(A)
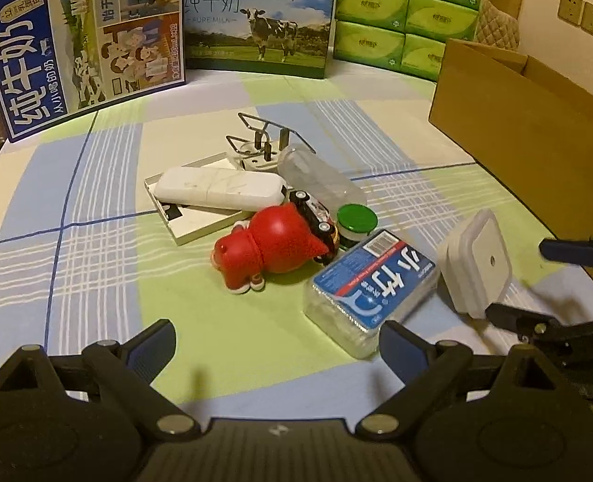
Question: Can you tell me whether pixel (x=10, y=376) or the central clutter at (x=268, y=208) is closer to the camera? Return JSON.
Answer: {"estimate": "pixel (x=10, y=376)"}

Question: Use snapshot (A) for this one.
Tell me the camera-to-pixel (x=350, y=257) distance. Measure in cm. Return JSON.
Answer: {"estimate_cm": 22.3}

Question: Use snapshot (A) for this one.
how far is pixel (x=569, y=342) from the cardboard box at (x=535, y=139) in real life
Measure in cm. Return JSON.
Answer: {"estimate_cm": 25.0}

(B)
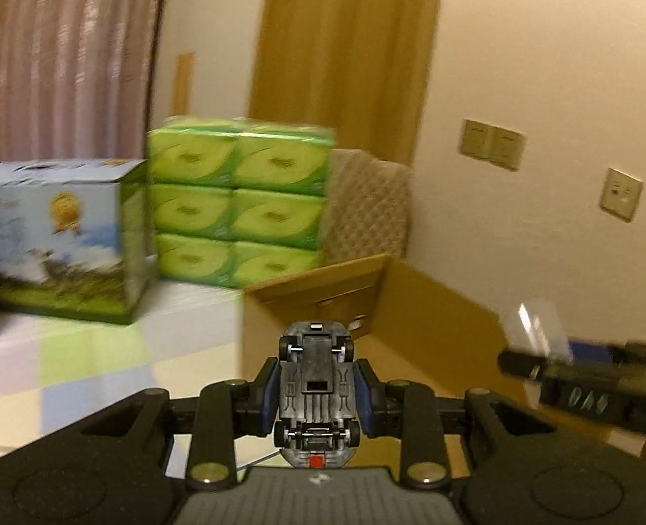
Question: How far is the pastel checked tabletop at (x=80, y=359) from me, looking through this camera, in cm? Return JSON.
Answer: {"estimate_cm": 37.1}

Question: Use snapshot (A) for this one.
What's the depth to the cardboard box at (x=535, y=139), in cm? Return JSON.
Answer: {"estimate_cm": 29.5}

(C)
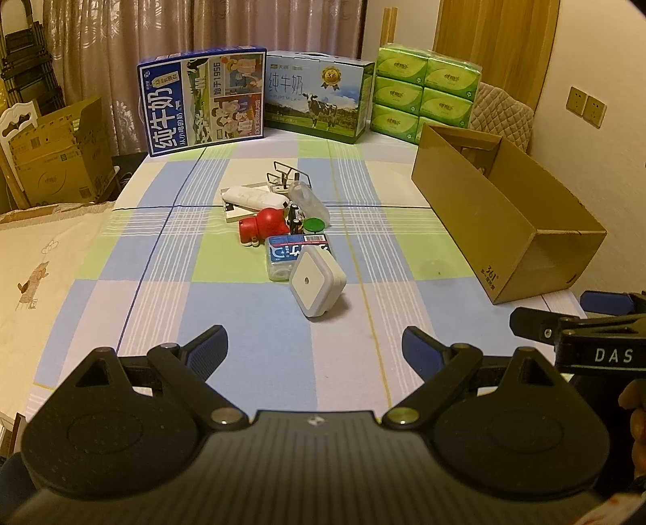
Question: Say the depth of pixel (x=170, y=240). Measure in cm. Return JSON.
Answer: {"estimate_cm": 41.3}

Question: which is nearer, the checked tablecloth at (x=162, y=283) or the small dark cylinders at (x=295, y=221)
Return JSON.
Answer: {"estimate": "checked tablecloth"}

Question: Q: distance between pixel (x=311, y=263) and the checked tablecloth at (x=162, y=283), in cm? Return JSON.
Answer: {"estimate_cm": 19.7}

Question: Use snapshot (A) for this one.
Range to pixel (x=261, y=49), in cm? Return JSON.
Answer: {"estimate_cm": 49.1}

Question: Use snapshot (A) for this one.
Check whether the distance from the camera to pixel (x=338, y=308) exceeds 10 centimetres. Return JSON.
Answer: {"estimate": true}

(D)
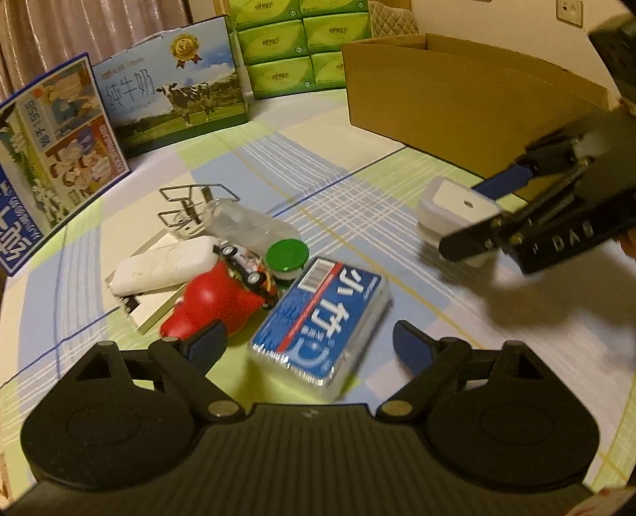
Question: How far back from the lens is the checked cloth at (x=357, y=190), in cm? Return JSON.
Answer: {"estimate_cm": 29.4}

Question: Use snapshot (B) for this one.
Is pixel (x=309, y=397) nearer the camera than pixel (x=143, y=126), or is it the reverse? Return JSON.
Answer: {"estimate": "pixel (x=309, y=397)"}

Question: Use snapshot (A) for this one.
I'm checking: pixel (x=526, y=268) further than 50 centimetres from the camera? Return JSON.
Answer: {"estimate": false}

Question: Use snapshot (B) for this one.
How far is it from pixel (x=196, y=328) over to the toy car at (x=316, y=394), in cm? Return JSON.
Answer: {"estimate_cm": 38.2}

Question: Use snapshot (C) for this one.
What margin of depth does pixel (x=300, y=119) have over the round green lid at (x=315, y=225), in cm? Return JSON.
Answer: {"estimate_cm": 28.3}

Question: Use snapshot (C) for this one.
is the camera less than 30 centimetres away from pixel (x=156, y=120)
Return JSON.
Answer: {"estimate": false}

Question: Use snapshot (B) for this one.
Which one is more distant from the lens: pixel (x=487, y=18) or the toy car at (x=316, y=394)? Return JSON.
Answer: {"estimate": "pixel (x=487, y=18)"}

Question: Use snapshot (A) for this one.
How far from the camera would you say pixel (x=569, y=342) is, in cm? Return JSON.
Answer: {"estimate_cm": 13.7}

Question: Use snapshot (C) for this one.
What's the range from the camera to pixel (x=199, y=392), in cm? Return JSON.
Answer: {"estimate_cm": 6.8}

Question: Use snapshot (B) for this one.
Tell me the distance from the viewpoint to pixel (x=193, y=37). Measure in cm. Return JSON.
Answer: {"estimate_cm": 81.8}

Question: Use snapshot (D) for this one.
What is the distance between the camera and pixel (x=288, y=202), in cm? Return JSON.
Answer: {"estimate_cm": 29.4}

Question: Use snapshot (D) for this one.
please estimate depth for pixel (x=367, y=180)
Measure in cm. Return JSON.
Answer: {"estimate_cm": 30.5}

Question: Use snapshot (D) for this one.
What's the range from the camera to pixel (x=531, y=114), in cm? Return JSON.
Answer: {"estimate_cm": 19.0}

